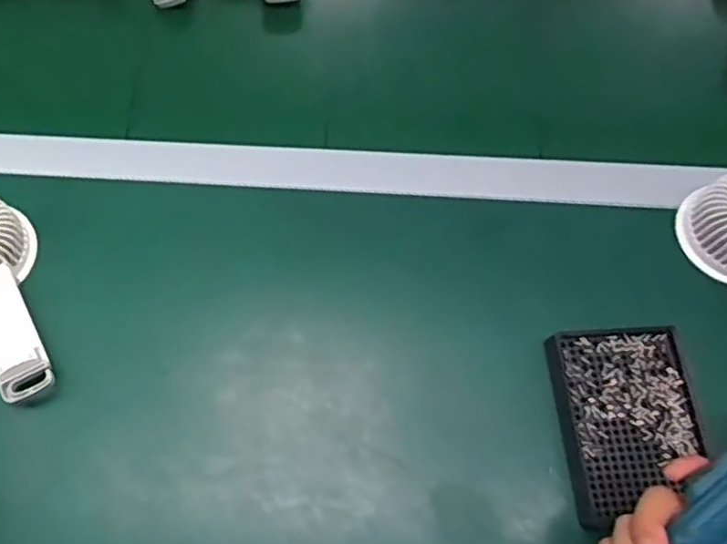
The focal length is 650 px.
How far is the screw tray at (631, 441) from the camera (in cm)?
46.9
